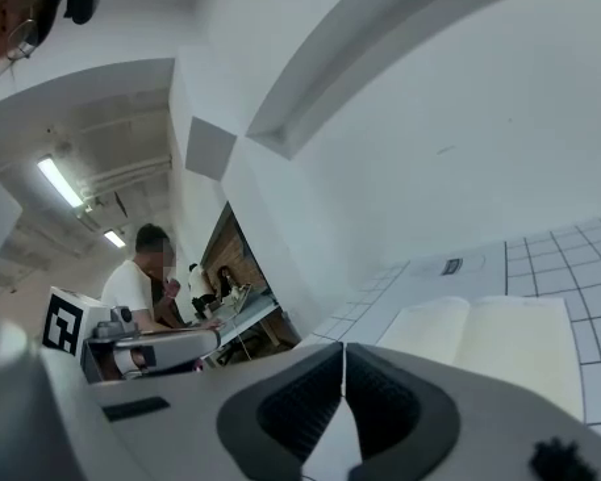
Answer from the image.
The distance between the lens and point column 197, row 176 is 1.67 meters.
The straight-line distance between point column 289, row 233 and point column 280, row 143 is 0.40 meters.
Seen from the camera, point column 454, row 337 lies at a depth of 0.21 meters.
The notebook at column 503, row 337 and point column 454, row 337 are 0.07 meters apart.
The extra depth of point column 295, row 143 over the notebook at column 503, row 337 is 0.63 meters.
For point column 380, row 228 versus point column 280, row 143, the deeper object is point column 280, row 143.
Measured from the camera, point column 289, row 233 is 0.78 meters away.
